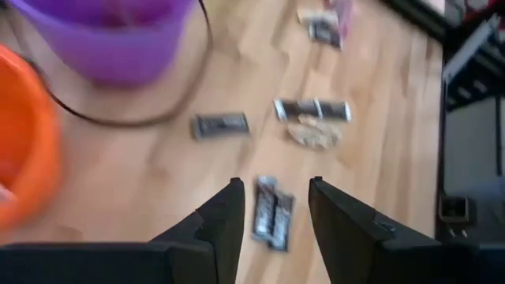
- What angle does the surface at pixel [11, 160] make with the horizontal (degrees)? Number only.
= 14
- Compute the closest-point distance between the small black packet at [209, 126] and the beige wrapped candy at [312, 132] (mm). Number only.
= 63
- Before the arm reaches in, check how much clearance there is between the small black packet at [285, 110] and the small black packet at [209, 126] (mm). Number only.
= 57
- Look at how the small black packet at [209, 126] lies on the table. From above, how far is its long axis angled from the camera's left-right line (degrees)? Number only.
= 13
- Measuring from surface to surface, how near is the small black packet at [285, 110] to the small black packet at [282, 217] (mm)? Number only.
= 111
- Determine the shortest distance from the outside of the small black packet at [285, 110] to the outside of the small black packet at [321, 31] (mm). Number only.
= 118
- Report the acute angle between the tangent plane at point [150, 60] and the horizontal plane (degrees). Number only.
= 82
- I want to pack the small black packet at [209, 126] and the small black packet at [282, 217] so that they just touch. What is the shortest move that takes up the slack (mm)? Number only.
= 93
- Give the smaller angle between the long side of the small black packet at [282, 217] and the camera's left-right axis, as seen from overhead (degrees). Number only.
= 80
